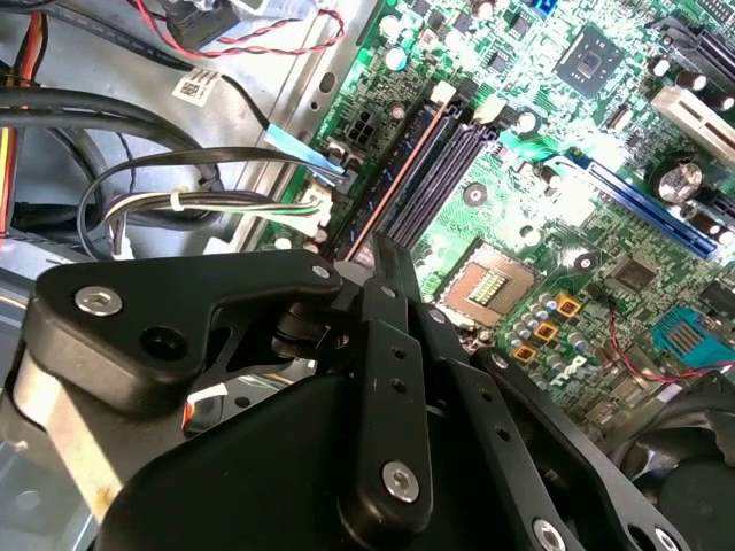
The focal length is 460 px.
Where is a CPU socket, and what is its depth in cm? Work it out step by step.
Position in the image: (488, 288)
Opposite edges: (471, 318), (506, 256)
Span in pixels = sqrt((506 - 471)^2 + (318 - 256)^2) = 71 px
Actual span ≈ 4.0 cm
Distance = focal length * actual span / span in pixels = 460 * 4.0 / 71 = 25.9 cm
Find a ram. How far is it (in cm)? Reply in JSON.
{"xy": [396, 172], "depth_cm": 18.4}
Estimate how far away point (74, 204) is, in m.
0.221
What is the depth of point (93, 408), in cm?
6.4
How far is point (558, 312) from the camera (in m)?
0.255
